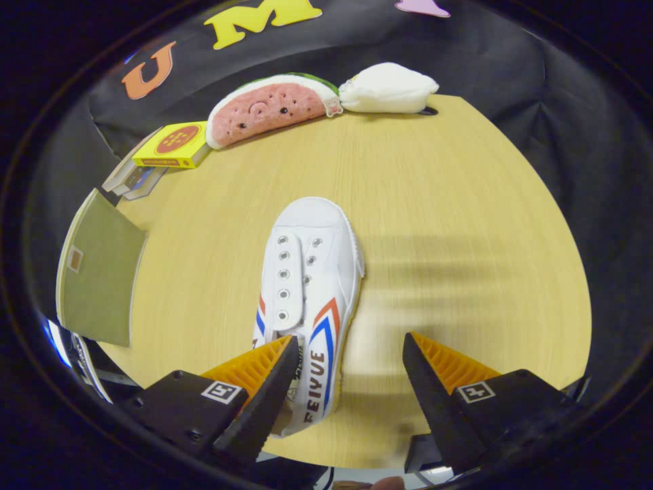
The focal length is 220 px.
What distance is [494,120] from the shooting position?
1.507ft

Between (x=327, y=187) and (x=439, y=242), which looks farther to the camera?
(x=327, y=187)

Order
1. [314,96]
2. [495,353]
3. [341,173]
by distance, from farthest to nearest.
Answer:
[314,96], [341,173], [495,353]

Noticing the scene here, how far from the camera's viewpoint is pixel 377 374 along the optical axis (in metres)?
0.142

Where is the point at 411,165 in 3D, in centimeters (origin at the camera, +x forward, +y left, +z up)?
(25.9, -11.1, 12.4)

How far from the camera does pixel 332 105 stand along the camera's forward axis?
14.14 inches

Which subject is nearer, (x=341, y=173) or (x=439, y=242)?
(x=439, y=242)

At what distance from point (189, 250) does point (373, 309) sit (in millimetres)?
278

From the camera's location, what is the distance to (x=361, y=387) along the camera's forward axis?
13.9cm

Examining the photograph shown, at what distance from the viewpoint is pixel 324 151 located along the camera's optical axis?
325 mm

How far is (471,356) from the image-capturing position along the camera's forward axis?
127 mm

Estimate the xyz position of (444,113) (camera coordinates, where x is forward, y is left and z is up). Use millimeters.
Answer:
(336, -240, 332)

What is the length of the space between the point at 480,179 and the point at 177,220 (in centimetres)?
49.8

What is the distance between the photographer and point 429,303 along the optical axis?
16.3cm

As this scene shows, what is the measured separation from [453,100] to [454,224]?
0.501 m

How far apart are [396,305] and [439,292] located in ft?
0.130

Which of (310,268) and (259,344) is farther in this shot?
(310,268)

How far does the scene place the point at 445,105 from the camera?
0.360m

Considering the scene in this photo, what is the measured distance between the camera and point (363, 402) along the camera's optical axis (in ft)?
0.430

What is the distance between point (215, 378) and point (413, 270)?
7.03 inches

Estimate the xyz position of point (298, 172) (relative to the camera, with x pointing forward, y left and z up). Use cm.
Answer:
(30.7, 4.3, 12.2)

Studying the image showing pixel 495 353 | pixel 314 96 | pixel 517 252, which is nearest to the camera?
pixel 495 353

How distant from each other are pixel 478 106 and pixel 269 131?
0.653 meters
